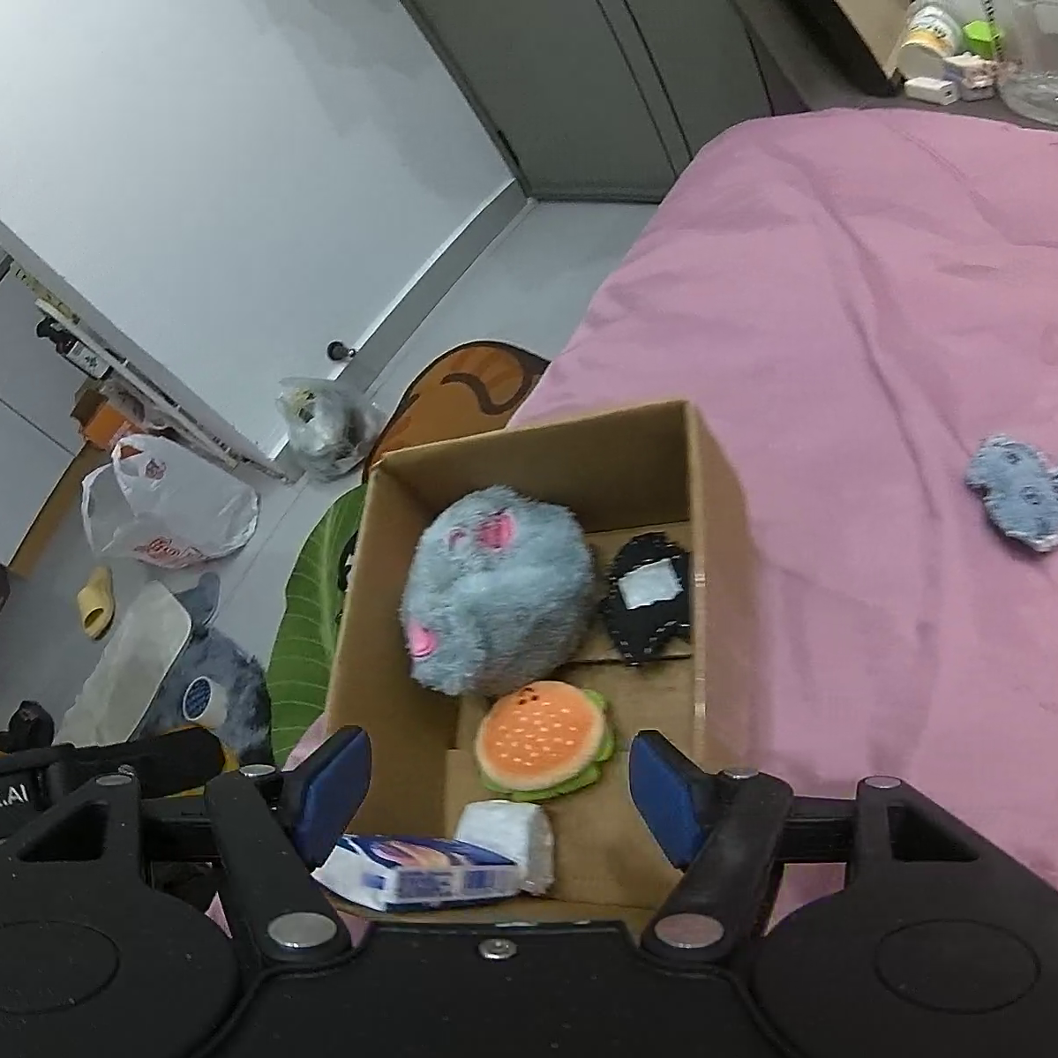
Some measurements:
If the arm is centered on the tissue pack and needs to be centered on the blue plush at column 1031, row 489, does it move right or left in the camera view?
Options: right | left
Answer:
right
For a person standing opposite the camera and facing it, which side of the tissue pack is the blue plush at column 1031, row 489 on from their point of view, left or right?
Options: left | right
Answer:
left
